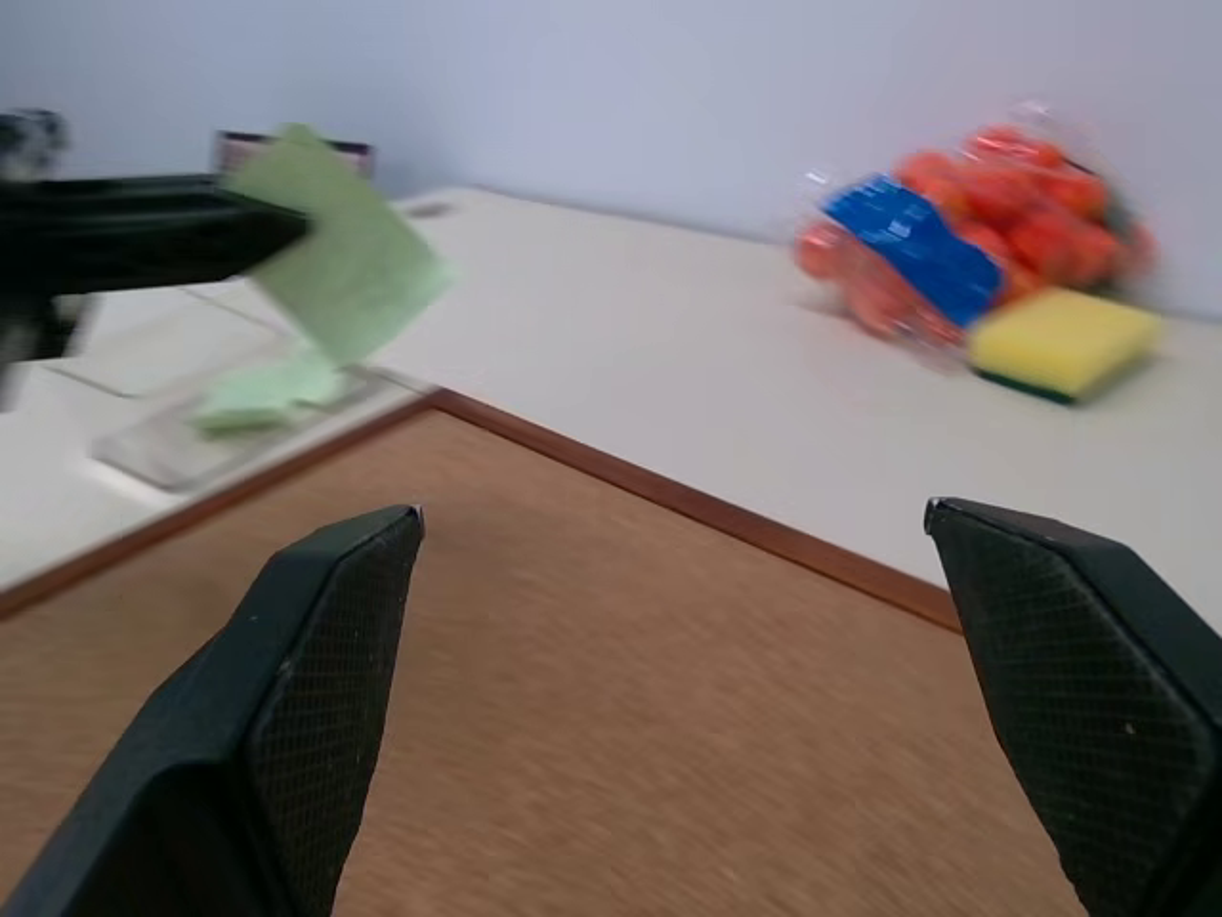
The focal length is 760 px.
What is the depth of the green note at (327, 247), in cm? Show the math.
True size: about 7.2 cm
Edge pixels: (248, 163), (402, 327)
Size in the image = sqrt((402 - 248)^2 + (327 - 163)^2) = 225 px
Depth = focal length * true size / size in the image = 760 * 7.2 / 225 = 24.3 cm
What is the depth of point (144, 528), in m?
0.330
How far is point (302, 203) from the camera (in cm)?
24.5
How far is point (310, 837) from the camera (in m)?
0.066
